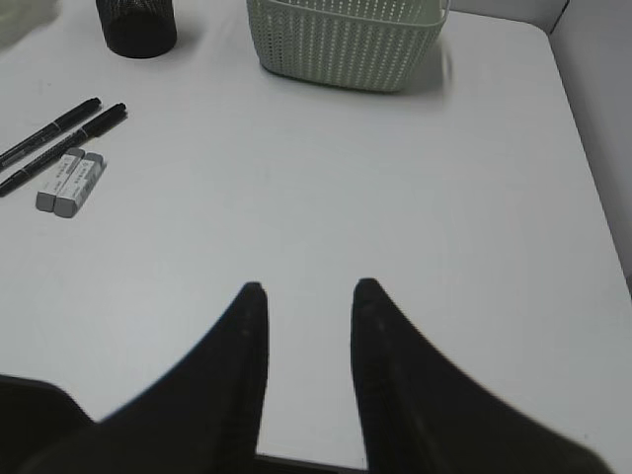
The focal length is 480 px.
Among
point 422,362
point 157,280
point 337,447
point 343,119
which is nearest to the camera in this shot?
point 422,362

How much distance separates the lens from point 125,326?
0.330 meters

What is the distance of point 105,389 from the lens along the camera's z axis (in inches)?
12.02

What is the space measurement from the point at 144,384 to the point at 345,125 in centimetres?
28.8

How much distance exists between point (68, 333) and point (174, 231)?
101mm

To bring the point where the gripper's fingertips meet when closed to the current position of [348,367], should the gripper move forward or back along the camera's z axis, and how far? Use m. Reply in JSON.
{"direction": "forward", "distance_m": 0.207}

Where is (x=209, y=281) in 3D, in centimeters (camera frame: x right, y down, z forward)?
(-7.9, 4.6, 35.6)

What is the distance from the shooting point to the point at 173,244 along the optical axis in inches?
14.61

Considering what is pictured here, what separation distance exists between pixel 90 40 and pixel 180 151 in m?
0.188

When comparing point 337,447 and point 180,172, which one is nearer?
point 337,447

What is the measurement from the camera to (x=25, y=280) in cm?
34.2

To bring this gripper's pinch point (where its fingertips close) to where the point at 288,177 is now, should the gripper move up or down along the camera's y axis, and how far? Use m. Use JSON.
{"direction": "up", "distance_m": 0.062}

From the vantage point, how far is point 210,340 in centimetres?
8.9

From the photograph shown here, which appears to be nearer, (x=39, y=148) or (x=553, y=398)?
(x=553, y=398)

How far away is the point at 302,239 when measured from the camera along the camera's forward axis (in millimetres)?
385

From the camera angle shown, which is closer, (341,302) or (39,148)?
(341,302)

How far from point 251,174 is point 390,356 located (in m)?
0.350

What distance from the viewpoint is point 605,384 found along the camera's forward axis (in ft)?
1.118

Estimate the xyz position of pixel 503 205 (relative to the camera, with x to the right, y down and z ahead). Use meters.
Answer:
(0.163, -0.011, 0.428)

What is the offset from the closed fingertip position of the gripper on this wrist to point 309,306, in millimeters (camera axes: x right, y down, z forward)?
(-5, 38, 230)

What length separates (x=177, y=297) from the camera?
1.135ft

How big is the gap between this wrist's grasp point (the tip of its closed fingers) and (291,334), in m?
0.224

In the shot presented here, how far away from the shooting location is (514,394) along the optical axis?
33.0 cm

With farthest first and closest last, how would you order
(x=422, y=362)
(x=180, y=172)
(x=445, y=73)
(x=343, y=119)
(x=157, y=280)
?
(x=445, y=73) → (x=343, y=119) → (x=180, y=172) → (x=157, y=280) → (x=422, y=362)

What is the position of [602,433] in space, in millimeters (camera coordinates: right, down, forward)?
(188, 141, 321)

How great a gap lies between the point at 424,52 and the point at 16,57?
0.399m

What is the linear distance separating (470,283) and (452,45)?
12.63 inches
